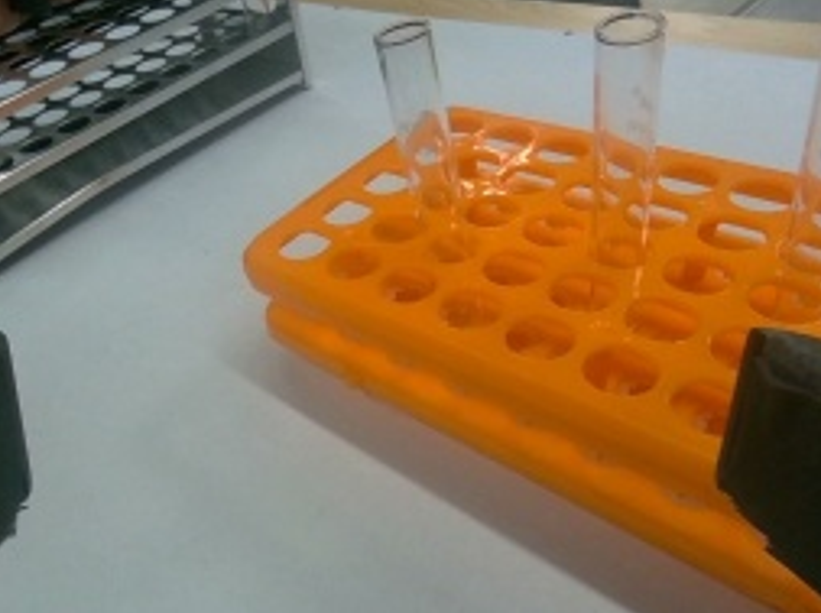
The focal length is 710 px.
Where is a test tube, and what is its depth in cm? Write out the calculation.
Location: (404, 43)
Edges: (394, 129), (444, 117)
Size in the image = sqrt((444 - 394)^2 + (129 - 117)^2) = 51 px
Physical size ≈ 1.4 cm
Depth = focal length * physical size / size in the image = 710 * 1.4 / 51 = 19.5 cm
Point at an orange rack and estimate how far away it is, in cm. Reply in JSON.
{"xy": [563, 358], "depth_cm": 18.1}
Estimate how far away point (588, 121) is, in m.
0.36
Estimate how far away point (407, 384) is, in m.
0.21
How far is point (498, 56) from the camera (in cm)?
43.9
